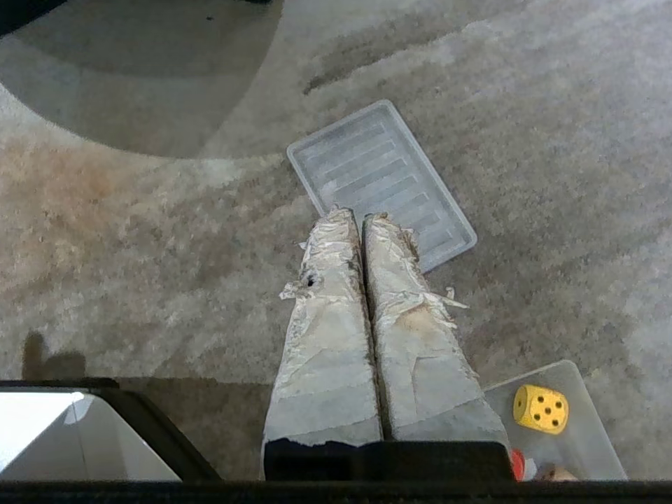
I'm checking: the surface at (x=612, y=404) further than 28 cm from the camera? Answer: Yes
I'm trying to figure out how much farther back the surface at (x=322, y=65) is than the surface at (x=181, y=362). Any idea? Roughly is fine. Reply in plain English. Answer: From the viewpoint, the surface at (x=322, y=65) is farther than the surface at (x=181, y=362) by approximately 12 cm.
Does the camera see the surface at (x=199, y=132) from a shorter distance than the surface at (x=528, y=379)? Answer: No
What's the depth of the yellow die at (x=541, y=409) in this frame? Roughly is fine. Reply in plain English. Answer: The z-distance from the camera to the yellow die at (x=541, y=409) is 56 cm.
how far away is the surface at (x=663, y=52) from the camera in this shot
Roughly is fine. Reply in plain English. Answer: The camera sees the surface at (x=663, y=52) at a depth of 75 cm.
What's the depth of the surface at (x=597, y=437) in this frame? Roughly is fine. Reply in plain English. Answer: Looking through the camera, the surface at (x=597, y=437) is about 55 cm away.
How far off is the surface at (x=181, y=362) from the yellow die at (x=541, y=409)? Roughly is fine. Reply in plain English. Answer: distance from the yellow die at (x=541, y=409) to the surface at (x=181, y=362) is roughly 48 cm
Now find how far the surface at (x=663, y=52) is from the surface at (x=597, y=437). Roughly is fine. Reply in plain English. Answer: Between the surface at (x=597, y=437) and the surface at (x=663, y=52), the distance is 62 cm.
